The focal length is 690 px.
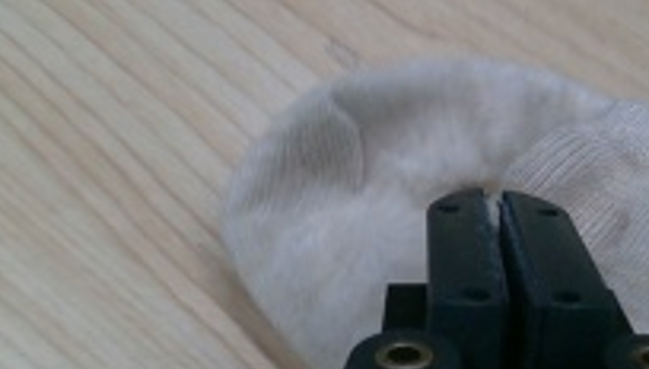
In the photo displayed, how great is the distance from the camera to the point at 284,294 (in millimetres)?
105

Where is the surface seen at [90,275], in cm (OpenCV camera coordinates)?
(-4.2, 1.7, 13.5)

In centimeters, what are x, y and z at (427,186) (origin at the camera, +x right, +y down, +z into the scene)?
(1.7, 0.0, 11.0)

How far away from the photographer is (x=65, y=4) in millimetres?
174

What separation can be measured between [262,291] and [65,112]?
0.071 meters

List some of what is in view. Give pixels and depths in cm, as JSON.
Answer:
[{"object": "small beige knitted ankle sock", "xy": [399, 186], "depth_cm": 11.0}]

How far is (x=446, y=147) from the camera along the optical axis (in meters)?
0.113

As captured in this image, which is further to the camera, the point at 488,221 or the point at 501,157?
the point at 501,157

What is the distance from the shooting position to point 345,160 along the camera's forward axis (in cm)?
11.0

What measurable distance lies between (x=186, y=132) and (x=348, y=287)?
66mm

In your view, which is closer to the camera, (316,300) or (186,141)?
(316,300)

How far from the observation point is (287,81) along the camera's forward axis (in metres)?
0.158

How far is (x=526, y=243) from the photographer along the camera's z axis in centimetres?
8.2

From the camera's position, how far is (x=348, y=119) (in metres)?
0.111

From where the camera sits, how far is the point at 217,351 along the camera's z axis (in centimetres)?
12.4

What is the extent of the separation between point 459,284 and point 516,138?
4.6 cm

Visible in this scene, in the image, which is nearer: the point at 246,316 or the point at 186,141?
the point at 246,316

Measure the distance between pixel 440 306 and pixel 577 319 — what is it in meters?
0.015
